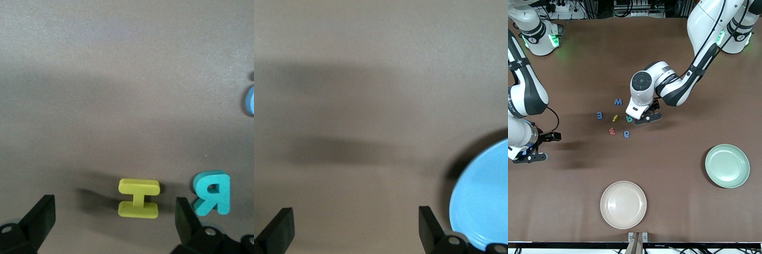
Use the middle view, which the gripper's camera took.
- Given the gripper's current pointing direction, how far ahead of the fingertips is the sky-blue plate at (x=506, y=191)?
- Approximately 10.5 centimetres.
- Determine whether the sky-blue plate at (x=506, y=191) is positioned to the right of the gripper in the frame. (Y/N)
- Y.
